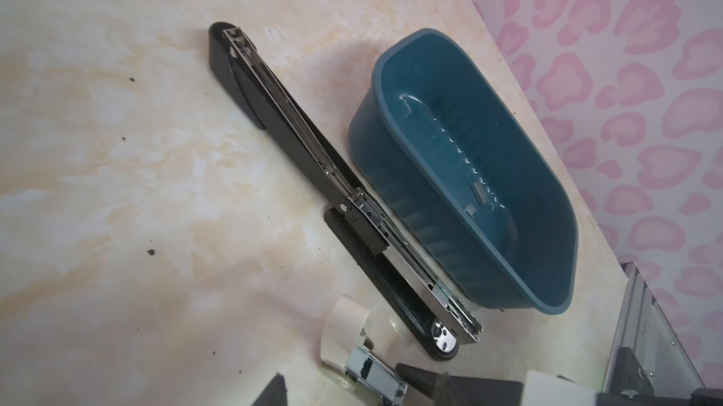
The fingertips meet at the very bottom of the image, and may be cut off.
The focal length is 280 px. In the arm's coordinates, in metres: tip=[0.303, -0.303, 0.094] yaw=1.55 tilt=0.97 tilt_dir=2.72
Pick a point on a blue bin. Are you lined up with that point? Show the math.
Blue bin: pixel (401, 192)
Spot straight below the gripper: (281, 377)
Error right in the image ≈ 0.072 m
Error up in the image ≈ 0.124 m
Image right, in the arm's axes = (cos(yaw), sin(yaw)) = (cos(1.55), sin(1.55)) = (0.021, 1.000)
Image up, in the arm's axes = (-sin(yaw), cos(yaw)) = (-1.000, 0.021)
Move = error right * image right + error up * image up = 0.072 * (0.021, 1.000) + 0.124 * (-1.000, 0.021) = (-0.122, 0.075) m
Goal = tip + move = (0.303, -0.303) + (-0.122, 0.075) = (0.181, -0.228) m
Distance to move = sqrt((-0.122)^2 + 0.075^2) = 0.143 m
Lined up (within 0.02 m)? 0.143 >= 0.02, so no
